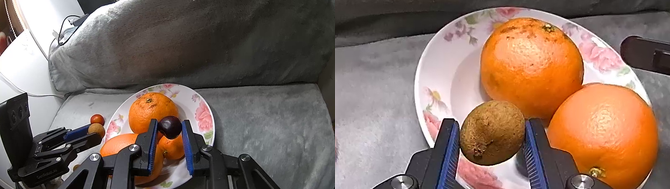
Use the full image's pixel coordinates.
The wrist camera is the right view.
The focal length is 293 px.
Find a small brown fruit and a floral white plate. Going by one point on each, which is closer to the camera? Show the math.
Small brown fruit: at (492, 133), depth ≈ 11.1 cm
Floral white plate: at (445, 69), depth ≈ 19.9 cm
Compare the depths: 11.1 < 19.9
Closer: small brown fruit
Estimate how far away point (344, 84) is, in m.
0.193
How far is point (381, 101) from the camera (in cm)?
19.2
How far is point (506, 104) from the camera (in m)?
0.122
